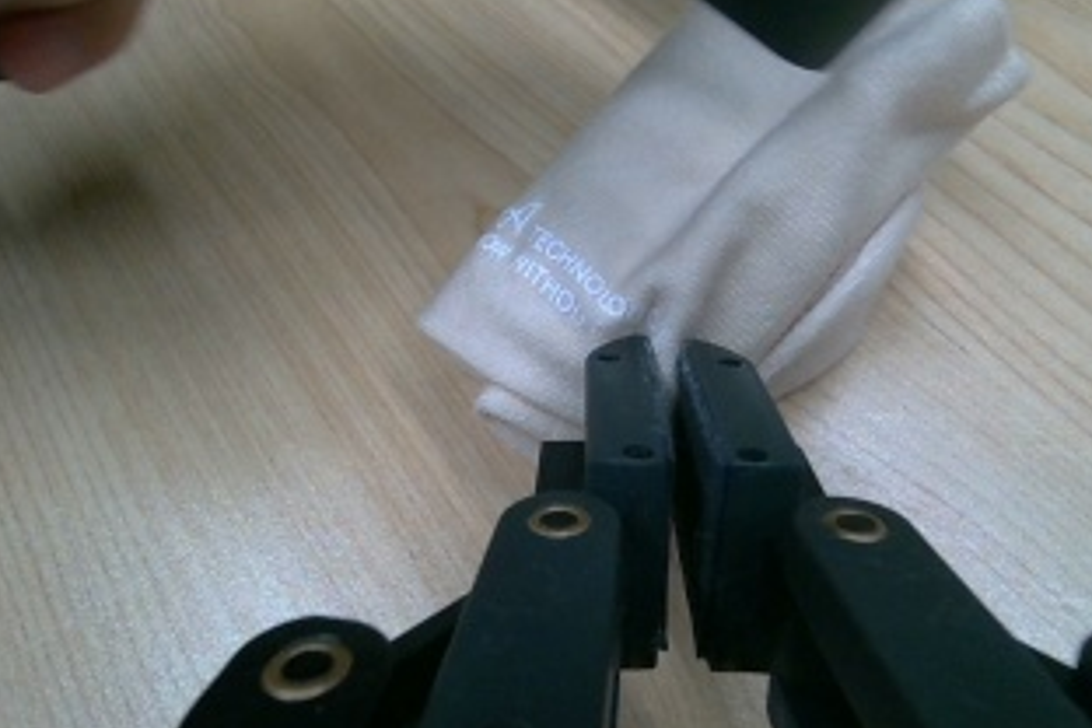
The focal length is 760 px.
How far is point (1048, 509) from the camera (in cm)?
11.0
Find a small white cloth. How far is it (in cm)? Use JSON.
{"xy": [712, 222], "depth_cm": 9.0}
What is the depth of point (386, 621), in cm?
10.9
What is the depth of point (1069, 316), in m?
0.12
